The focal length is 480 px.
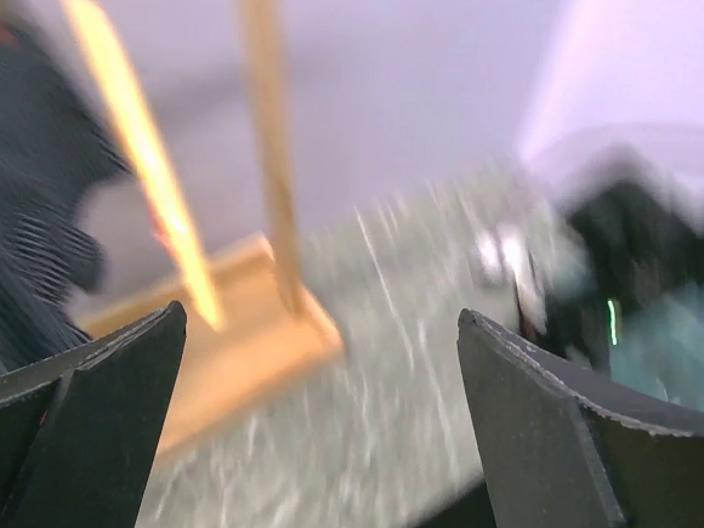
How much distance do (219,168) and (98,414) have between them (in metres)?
0.621

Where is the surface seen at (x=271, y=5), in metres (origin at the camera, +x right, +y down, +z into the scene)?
(-0.065, -0.209, 0.378)

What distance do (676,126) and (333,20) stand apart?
53.6cm

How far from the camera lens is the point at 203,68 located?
1.861 feet

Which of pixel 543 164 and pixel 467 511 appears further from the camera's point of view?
pixel 543 164

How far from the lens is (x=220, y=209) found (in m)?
0.728

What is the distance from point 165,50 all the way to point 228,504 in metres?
0.539

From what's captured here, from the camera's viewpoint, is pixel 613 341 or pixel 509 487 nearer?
pixel 509 487

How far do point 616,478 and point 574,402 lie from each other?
0.050 ft

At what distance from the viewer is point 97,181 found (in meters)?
0.532

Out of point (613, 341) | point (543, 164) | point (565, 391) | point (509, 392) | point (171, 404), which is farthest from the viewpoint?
point (543, 164)

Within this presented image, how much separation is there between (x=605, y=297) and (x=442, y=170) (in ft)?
1.911

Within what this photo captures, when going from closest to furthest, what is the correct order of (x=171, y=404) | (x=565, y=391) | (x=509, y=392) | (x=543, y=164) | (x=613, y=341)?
1. (x=565, y=391)
2. (x=509, y=392)
3. (x=613, y=341)
4. (x=171, y=404)
5. (x=543, y=164)

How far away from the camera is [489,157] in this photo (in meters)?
0.976

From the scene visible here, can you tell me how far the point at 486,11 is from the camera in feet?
2.352

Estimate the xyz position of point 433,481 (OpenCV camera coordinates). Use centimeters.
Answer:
(10.2, 27.2, 59.7)

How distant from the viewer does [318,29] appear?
60.8cm

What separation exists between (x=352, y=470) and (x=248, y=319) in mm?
270

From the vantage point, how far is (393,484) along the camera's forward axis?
59.2 centimetres

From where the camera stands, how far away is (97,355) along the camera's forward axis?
0.323 ft

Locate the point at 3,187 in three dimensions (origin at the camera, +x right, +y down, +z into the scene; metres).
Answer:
(-0.274, -0.060, 0.361)

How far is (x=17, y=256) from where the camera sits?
1.206 feet

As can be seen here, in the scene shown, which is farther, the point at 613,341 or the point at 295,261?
the point at 295,261
